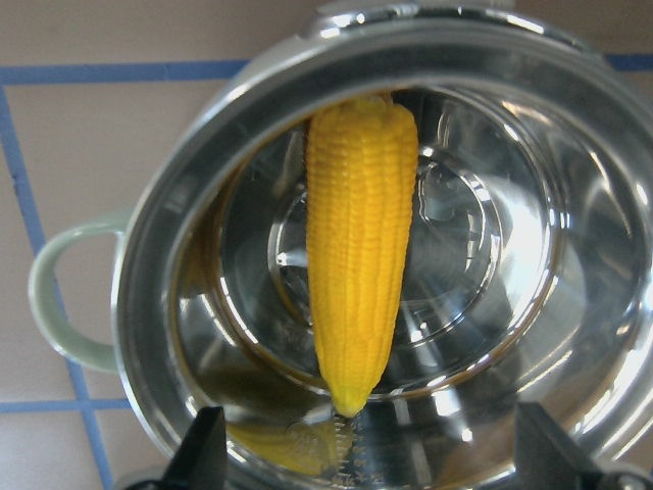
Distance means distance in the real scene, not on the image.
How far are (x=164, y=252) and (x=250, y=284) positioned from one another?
0.09m

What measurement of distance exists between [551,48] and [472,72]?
0.079 ft

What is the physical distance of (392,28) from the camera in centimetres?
13.8

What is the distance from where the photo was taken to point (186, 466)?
0.11m

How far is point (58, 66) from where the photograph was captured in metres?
0.26

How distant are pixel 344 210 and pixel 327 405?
0.13 meters

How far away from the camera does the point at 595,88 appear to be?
0.16 meters

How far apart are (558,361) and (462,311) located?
0.197 feet

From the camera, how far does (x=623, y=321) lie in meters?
0.22

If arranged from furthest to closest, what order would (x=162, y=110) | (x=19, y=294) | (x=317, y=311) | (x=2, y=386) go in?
1. (x=2, y=386)
2. (x=19, y=294)
3. (x=162, y=110)
4. (x=317, y=311)

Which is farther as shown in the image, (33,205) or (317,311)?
(33,205)

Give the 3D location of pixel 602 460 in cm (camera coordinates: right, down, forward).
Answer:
(12.5, 10.0, 21.6)

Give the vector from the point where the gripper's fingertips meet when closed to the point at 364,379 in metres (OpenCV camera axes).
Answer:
(0.006, 0.013, 0.090)

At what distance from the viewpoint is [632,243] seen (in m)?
0.21

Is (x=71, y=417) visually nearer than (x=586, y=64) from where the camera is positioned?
No

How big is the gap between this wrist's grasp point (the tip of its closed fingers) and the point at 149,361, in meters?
0.09

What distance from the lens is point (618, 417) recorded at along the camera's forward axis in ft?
0.69

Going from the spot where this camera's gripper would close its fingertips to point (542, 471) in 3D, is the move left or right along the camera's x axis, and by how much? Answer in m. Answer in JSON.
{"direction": "right", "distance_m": 0.045}

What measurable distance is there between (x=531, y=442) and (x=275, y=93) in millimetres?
126

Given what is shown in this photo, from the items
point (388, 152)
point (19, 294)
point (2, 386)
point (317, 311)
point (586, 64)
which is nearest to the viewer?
point (586, 64)

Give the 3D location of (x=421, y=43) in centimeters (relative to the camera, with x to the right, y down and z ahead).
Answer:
(2.7, -6.0, 14.1)

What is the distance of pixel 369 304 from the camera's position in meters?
0.22

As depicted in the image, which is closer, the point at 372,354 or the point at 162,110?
the point at 372,354

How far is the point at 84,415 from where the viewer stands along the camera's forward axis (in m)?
0.36

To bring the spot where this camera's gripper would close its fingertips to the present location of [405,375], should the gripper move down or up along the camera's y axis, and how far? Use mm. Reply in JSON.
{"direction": "down", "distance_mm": 21}

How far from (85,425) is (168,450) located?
21.6 cm

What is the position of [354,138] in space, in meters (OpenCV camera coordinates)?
(0.009, -0.042, 0.188)
